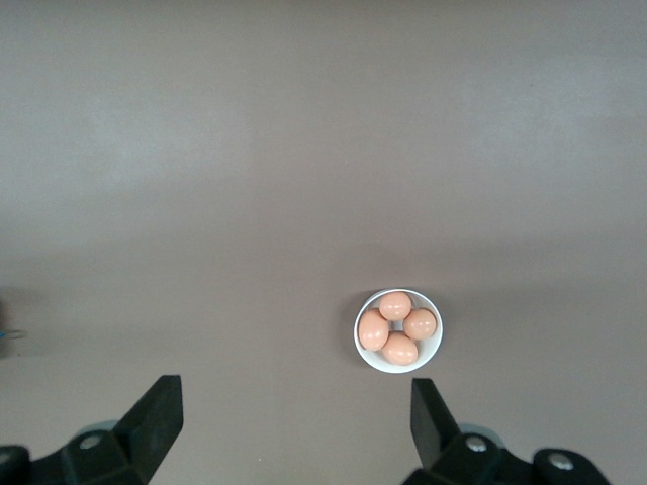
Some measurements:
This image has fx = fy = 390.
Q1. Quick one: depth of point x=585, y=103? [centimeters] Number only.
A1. 51.8

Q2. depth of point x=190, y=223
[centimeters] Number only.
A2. 53.9

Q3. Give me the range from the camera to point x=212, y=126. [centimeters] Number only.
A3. 51.8

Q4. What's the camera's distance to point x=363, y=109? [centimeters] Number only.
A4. 51.6

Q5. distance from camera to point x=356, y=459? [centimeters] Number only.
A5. 60.1

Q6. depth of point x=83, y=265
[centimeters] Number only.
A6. 54.7

